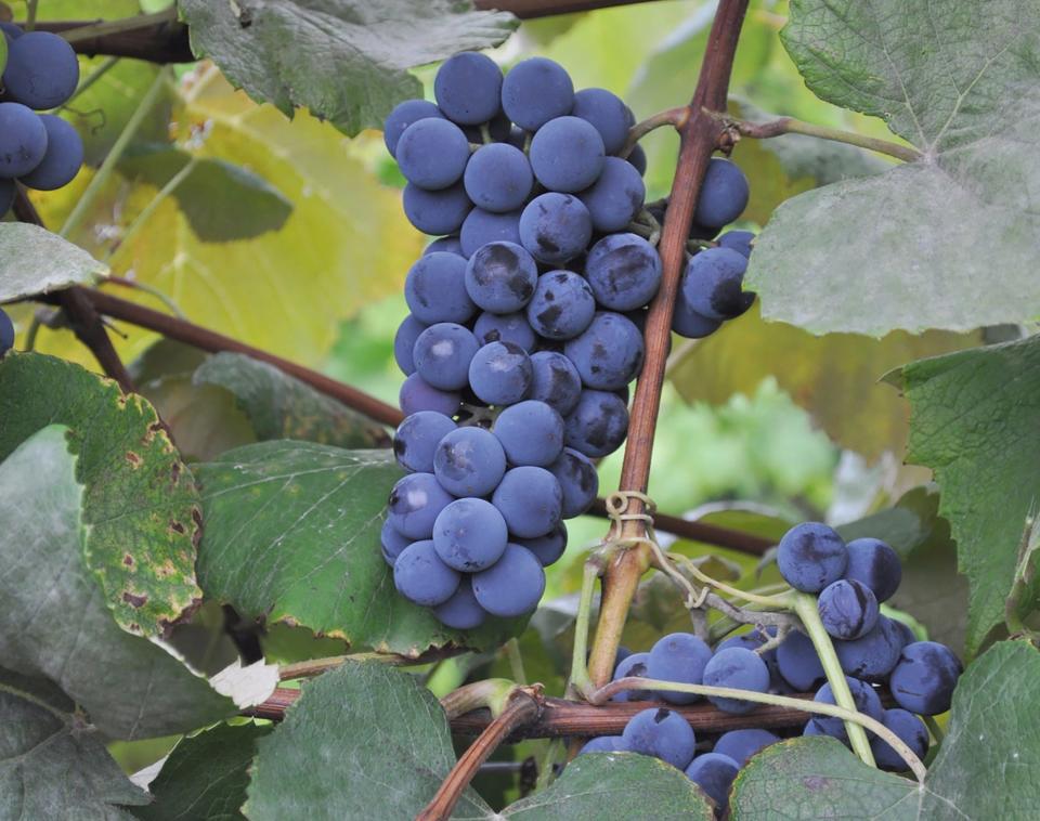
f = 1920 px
If I'm looking through this camera, how far away is the green leaf at 315,548? -> 47.6 cm
If I'm looking through this camera, how far away is point 355,675? -> 42.0 cm
If I'm looking through this camera, how far away is point 862,554? -> 43.9 cm
If I'm looking through this camera, how far away is point 586,190? -> 46.8 cm
If I'm looking through this camera, how far away is point 169,495? -> 46.2 cm
For the log: distance between point 862,554 and the green leaf at 315,548? -> 13.4 cm
Not the pixel distance, the real one: how far is point 169,495 from point 586,190? -> 12.5 cm
